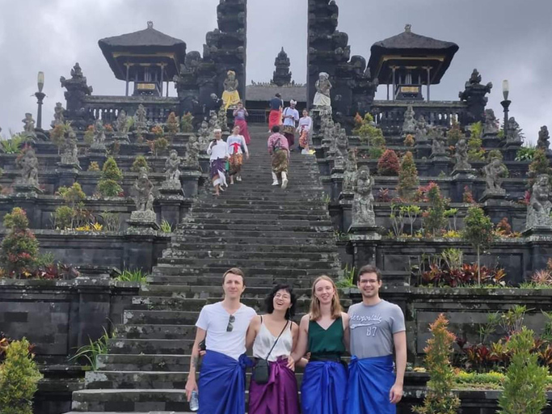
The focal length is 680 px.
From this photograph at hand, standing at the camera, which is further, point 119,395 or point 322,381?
point 119,395

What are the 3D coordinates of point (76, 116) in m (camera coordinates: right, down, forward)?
(-8.38, -3.82, 28.36)

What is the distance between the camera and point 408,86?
115 feet

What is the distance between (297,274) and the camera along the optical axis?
35.9 ft

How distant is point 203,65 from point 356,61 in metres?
6.67

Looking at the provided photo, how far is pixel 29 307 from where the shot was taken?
10441mm

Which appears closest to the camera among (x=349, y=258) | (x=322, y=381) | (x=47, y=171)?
(x=322, y=381)

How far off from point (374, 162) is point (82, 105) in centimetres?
1474

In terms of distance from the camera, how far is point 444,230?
1366 centimetres

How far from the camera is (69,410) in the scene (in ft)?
27.8

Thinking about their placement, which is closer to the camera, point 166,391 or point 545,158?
point 166,391

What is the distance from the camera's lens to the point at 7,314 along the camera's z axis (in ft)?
34.2

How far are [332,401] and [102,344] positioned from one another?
18.7 ft

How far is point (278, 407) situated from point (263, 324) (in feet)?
2.15

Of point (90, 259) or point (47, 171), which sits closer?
point (90, 259)

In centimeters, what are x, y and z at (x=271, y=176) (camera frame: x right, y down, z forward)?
(-10, -72, 1617)

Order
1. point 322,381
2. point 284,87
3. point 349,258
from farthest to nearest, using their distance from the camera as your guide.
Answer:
point 284,87
point 349,258
point 322,381

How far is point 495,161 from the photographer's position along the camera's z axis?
15.7 metres

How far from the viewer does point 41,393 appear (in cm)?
845

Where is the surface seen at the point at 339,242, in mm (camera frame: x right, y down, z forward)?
(1158, 638, 12280)

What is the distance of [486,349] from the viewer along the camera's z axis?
30.5 feet

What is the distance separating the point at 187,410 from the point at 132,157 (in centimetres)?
1336

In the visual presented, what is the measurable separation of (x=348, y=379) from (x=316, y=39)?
1023 inches
